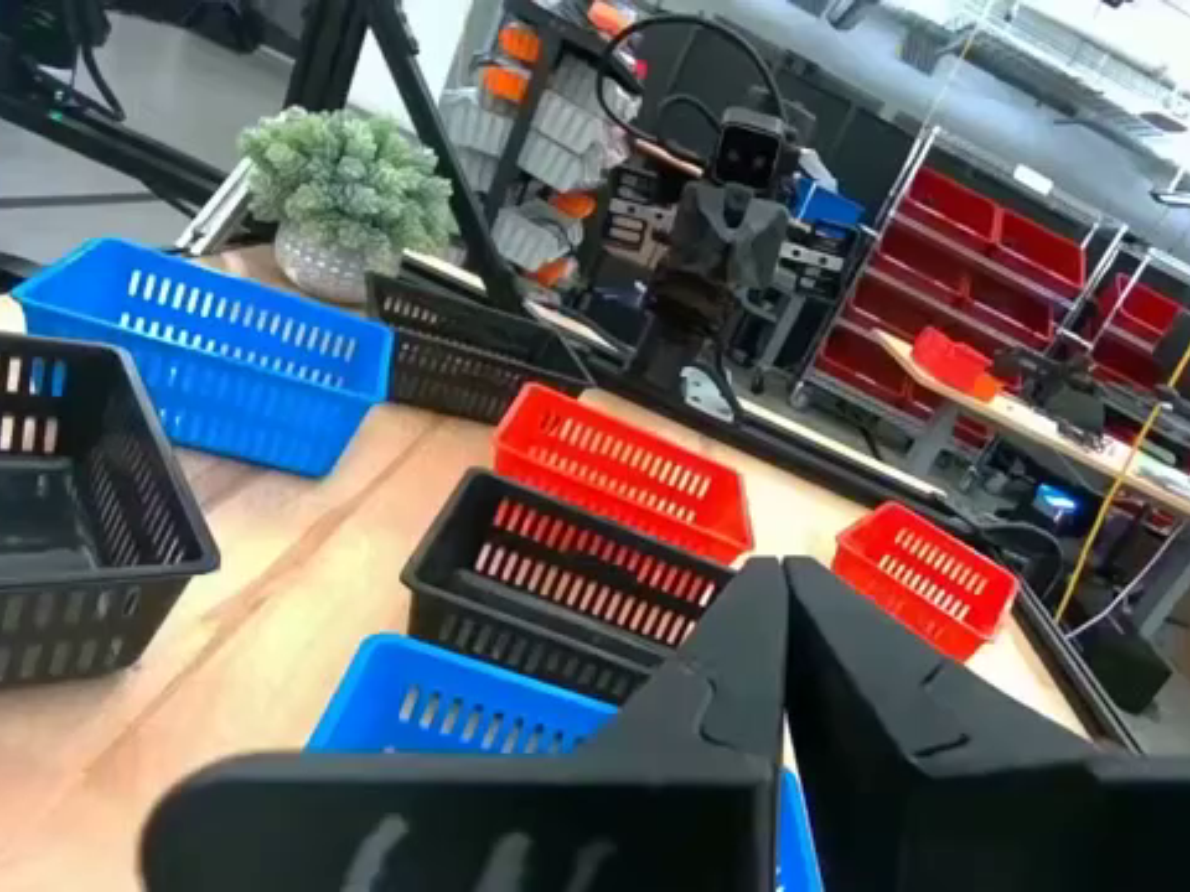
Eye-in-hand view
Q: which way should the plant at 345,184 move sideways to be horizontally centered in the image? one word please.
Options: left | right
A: right
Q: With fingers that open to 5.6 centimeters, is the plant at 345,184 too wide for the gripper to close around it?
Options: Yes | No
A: Yes
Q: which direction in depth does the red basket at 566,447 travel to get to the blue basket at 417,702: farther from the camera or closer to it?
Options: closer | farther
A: closer
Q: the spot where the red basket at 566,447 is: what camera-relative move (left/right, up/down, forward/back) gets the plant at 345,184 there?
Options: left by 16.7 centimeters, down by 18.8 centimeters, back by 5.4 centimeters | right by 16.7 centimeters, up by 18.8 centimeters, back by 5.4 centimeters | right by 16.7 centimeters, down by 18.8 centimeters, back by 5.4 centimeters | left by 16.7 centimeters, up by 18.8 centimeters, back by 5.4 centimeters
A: right by 16.7 centimeters, down by 18.8 centimeters, back by 5.4 centimeters
